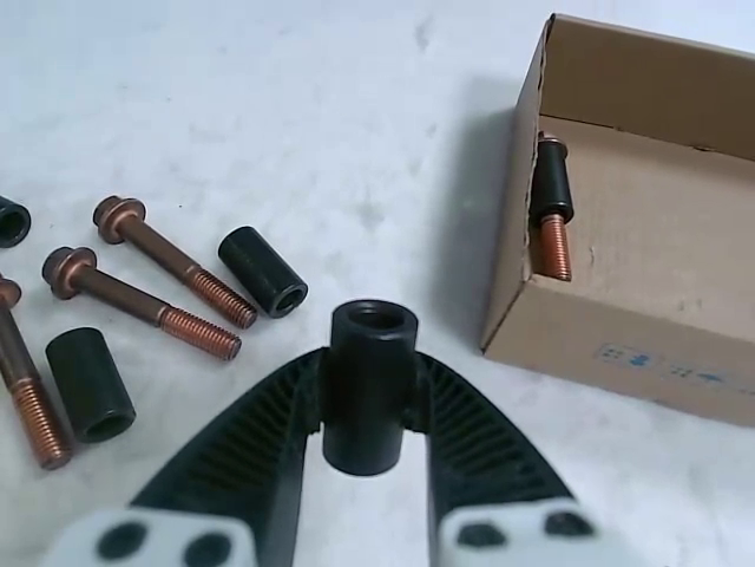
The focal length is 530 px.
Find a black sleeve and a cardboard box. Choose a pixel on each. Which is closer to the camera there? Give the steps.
Black sleeve: pixel (373, 376), depth: about 11.3 cm
Cardboard box: pixel (614, 337), depth: about 14.7 cm
Depths: 11.3 < 14.7
Closer: black sleeve
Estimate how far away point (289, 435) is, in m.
0.100
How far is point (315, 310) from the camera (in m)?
0.189
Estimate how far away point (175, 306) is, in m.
0.186
